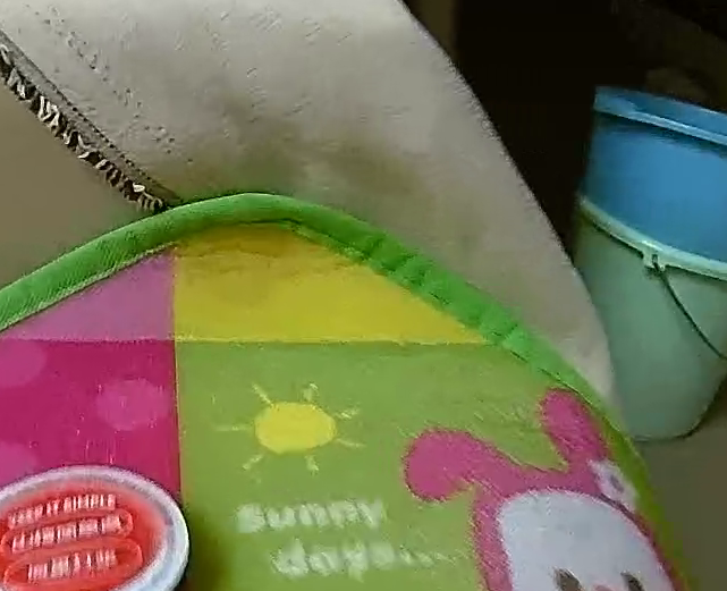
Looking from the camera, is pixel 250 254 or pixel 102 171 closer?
pixel 102 171

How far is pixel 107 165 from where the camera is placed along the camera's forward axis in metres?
0.252

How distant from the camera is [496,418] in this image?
0.277 meters

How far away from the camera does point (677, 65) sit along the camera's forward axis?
2638 millimetres

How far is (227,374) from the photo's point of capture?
10.85 inches

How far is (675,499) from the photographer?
1035 mm

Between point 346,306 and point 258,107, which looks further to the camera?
point 346,306

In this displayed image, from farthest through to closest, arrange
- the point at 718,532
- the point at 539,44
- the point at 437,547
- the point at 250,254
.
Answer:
the point at 718,532 → the point at 539,44 → the point at 250,254 → the point at 437,547

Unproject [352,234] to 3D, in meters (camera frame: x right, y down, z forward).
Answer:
(-0.003, -0.021, 0.286)

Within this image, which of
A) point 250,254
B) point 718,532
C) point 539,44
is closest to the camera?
point 250,254

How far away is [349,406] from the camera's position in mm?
271

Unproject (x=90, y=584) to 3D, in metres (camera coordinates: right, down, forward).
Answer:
(-0.063, 0.067, 0.180)

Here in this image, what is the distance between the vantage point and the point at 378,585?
208 millimetres

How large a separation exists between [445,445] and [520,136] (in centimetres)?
58.9

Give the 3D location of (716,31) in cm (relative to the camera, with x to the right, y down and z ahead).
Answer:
(125.1, -94.9, 267.6)

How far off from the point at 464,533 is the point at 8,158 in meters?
0.177

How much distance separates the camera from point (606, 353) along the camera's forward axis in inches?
12.68

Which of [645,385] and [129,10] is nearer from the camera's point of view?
[129,10]

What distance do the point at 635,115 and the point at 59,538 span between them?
83.9 cm

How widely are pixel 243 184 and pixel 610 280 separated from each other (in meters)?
0.808

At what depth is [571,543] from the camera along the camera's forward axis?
9.32 inches

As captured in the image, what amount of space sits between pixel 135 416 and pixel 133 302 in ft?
0.137

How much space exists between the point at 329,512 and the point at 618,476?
11.0cm
